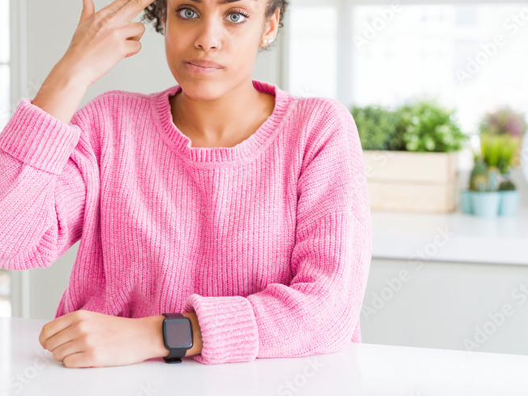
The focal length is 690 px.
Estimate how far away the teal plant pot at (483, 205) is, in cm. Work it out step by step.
Endpoints: (471, 203), (500, 203)
Physical size ≈ 8.5 cm
Size in the image = 500 - 471 = 29 px
Distance = focal length · physical size / size in the image = 690 · 8.5 / 29 = 202.2 cm
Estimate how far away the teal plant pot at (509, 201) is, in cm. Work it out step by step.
Endpoints: (509, 190), (509, 216)
Physical size ≈ 7.7 cm
Size in the image = 216 - 190 = 26 px
Distance = focal length · physical size / size in the image = 690 · 7.7 / 26 = 204.3 cm
